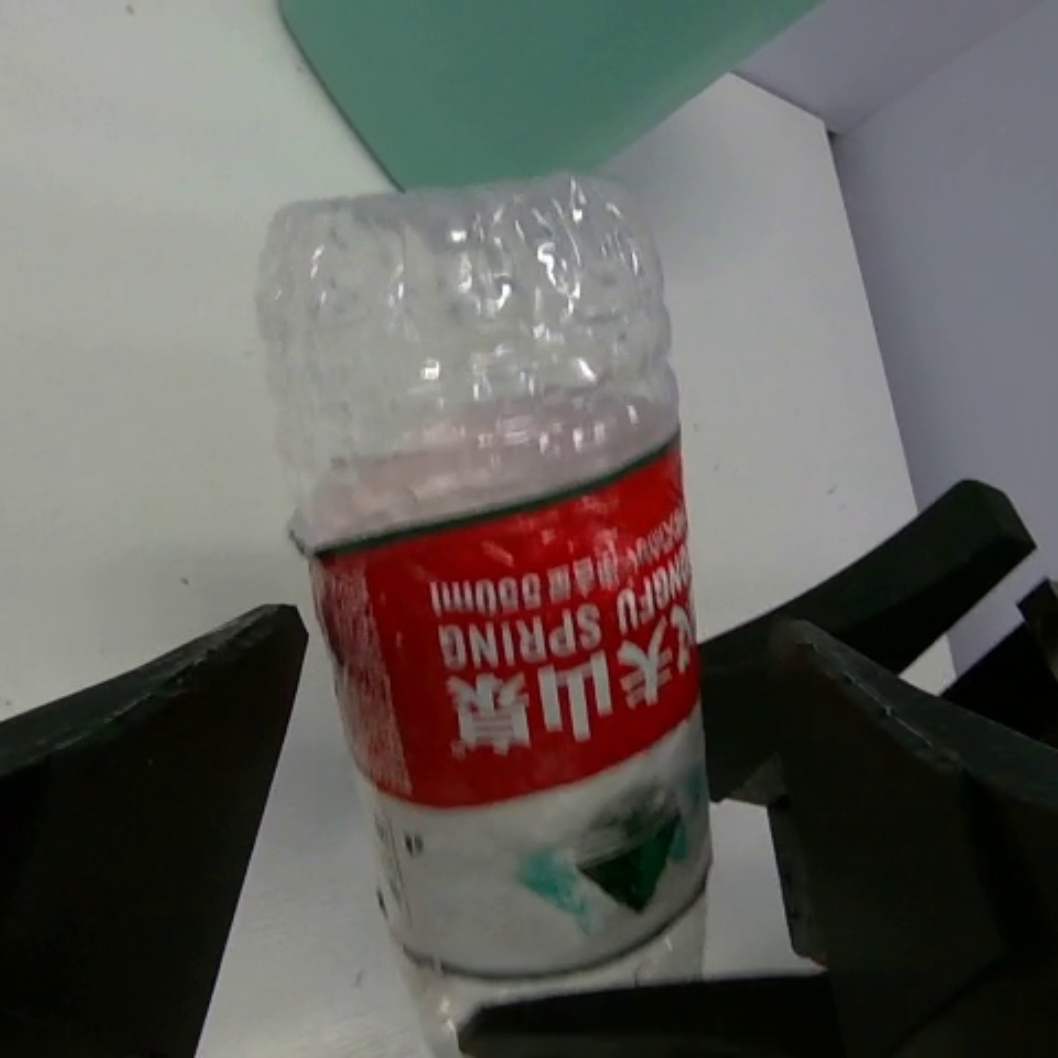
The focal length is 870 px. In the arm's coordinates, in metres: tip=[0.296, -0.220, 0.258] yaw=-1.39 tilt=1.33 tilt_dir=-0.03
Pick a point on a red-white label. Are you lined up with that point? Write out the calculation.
Red-white label: pixel (512, 649)
Going straight down, the gripper lands at: (529, 633)
Gap right in the image ≈ -0.012 m
Gap up in the image ≈ -0.007 m
Image right, in the arm's axes = (cos(yaw), sin(yaw)) = (cos(-1.39), sin(-1.39)) = (0.180, -0.984)
Image up, in the arm's axes = (-sin(yaw), cos(yaw)) = (0.984, 0.180)
Move = gap right · image right + gap up · image up = -0.012 · (0.180, -0.984) + (-0.007) · (0.984, 0.180) = (-0.009, 0.011) m
Target = tip + move = (0.296, -0.220) + (-0.009, 0.011) = (0.287, -0.209) m
Length of the move = √((-0.009)² + 0.011²) = 0.014 m
Lined up (within 0.02 m)? 0.014 < 0.02, so yes
